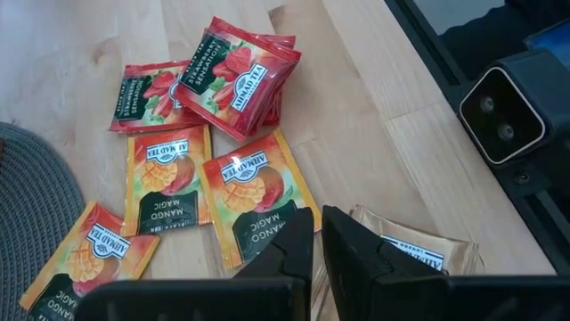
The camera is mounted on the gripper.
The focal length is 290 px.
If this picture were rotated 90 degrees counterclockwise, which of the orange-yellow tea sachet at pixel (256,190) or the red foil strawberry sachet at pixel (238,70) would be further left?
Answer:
the red foil strawberry sachet
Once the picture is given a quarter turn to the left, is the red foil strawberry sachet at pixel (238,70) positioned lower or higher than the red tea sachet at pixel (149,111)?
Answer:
higher
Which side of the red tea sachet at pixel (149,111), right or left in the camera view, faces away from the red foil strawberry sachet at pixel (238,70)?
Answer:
left
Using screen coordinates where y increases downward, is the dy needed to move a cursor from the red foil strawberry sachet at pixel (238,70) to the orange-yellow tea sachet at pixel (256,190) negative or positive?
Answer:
positive
